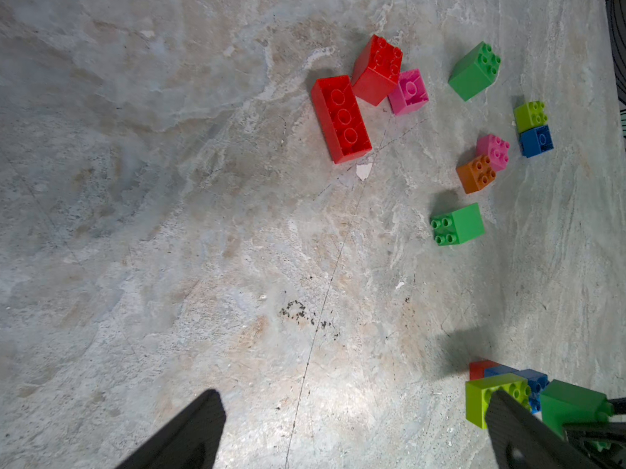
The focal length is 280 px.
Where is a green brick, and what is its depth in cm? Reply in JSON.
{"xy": [474, 73], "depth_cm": 31.4}
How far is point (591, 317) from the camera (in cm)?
43.4
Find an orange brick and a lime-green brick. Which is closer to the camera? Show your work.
Orange brick: at (477, 175), depth: about 32.2 cm
Lime-green brick: at (530, 113), depth: about 37.4 cm
Comparison: 32.2 < 37.4
Closer to the camera: orange brick
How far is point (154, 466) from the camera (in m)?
0.06
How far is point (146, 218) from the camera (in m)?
0.19
